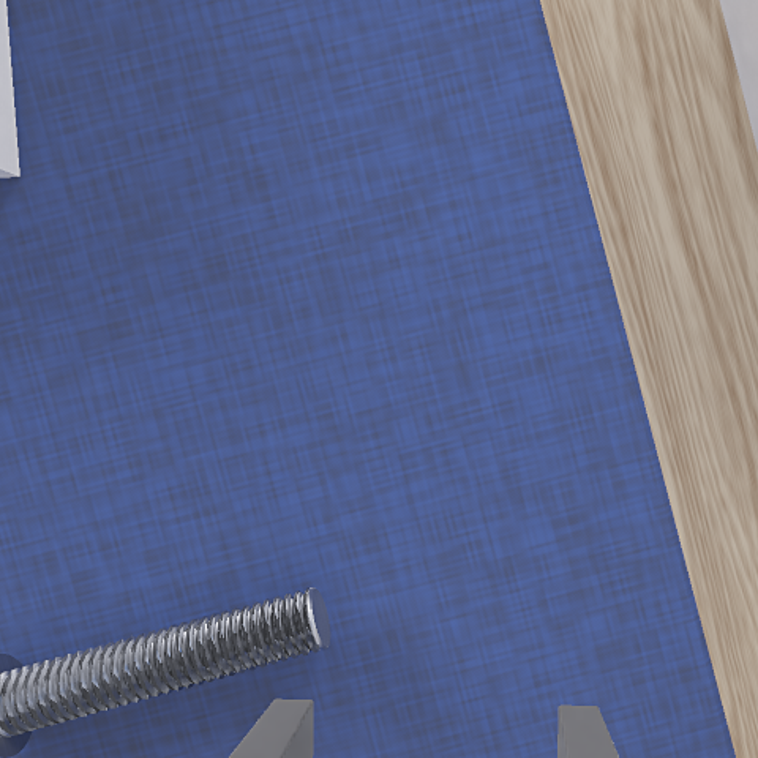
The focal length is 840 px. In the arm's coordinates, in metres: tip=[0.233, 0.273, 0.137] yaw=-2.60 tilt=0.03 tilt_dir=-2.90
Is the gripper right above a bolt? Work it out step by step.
Bolt: pixel (142, 667)
Where the gripper would land: (448, 615)
Error right in the image ≈ -0.072 m
Error up in the image ≈ -0.007 m
Image right, in the arm's axes = (cos(yaw), sin(yaw)) = (cos(-2.60), sin(-2.60)) = (-0.857, -0.516)
Image up, in the arm's axes = (-sin(yaw), cos(yaw)) = (0.516, -0.857)
Move = error right × image right + error up × image up = -0.072 × (-0.857, -0.516) + (-0.007) × (0.516, -0.857) = (0.058, 0.043) m
New position = tip + move = (0.233, 0.273) + (0.058, 0.043) = (0.291, 0.316) m
Length of the move = √(0.058² + 0.043²) = 0.072 m
Lined up (within 0.02 m)? 0.072 ≥ 0.02, so no
